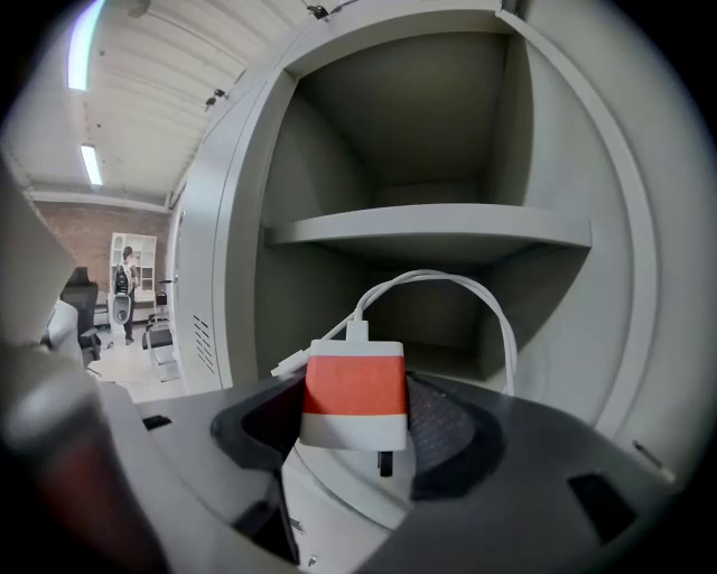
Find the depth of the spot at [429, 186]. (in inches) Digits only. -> 15.8
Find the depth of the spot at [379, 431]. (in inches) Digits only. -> 2.7
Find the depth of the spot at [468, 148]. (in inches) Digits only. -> 9.7
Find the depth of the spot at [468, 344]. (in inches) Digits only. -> 15.0
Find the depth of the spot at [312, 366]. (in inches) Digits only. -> 3.3
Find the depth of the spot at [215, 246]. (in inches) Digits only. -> 5.0
